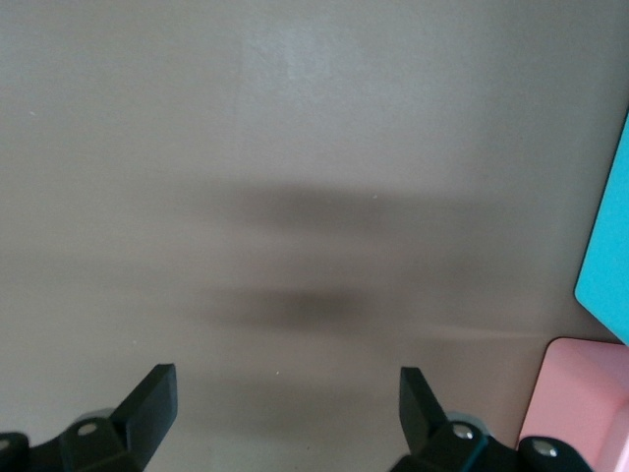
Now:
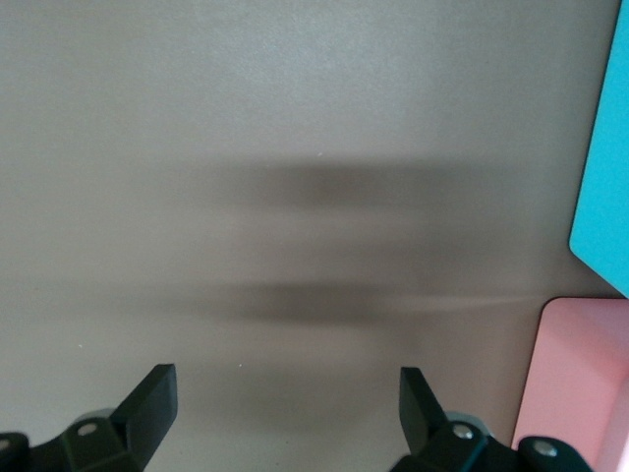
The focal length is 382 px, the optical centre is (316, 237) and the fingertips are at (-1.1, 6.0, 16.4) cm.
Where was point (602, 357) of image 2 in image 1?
[602, 390]
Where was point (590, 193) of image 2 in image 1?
[599, 244]
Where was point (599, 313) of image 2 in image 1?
[599, 354]
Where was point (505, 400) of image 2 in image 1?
[507, 423]
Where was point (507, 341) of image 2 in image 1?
[513, 371]
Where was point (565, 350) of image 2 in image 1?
[567, 382]
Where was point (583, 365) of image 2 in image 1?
[584, 396]
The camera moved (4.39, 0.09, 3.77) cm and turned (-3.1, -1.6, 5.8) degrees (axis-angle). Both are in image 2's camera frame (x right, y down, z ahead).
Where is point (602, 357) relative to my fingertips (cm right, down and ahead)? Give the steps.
In image 1: (602, 390)
Lens distortion: small
Without the rotation = (602, 390) rotated by (3.1, 1.6, -5.8) degrees = (627, 340)
Parallax in x = 627 - 602 = 25 px
Pixels from centre = 627 - 316 = 311 px
Depth = (focal length · move right - pixels from centre · move ahead) / parallax = (382 · 4.39 - 311 · 3.77) / 25 = (1676.98 - 1172.47) / 25 = 504.51 / 25 = 20.2 cm
Right of the camera ≈ 15.3 cm
Down from the camera ≈ 6.4 cm
Offset = (right, down, depth) - fingertips = (15.3, 6.4, 20.2) - (-1.1, 6.0, 16.4) = (16.4, 0.4, 3.8) cm
Between the fingers? no
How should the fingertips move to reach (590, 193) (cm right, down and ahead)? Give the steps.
In image 1: (599, 244)
Lens distortion: small, but the shift is too small to rely on once the turn is undone
Depth ≈ 23.1 cm
Right of the camera ≈ 16.8 cm
Down from the camera ≈ -2.7 cm
Offset = (right, down, depth) - fingertips = (16.8, -2.7, 23.1) - (-1.1, 6.0, 16.4) = (17.9, -8.7, 6.7) cm
Between the fingers? no
